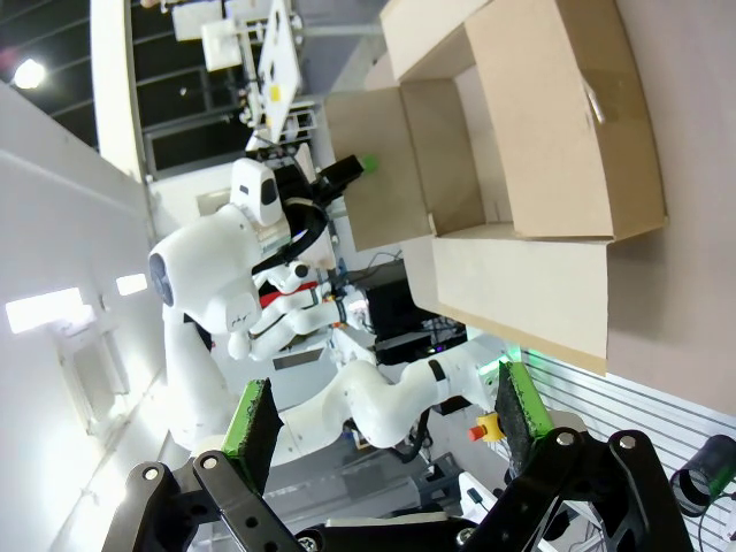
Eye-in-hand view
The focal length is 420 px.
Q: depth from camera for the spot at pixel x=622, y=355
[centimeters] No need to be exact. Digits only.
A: 45
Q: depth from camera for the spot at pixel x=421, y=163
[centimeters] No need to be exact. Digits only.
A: 62
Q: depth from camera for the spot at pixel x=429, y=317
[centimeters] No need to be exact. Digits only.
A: 215
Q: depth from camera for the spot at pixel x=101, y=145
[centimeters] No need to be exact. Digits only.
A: 408
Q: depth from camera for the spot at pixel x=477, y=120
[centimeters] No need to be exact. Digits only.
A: 61
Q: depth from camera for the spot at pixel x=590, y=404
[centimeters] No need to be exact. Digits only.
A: 71
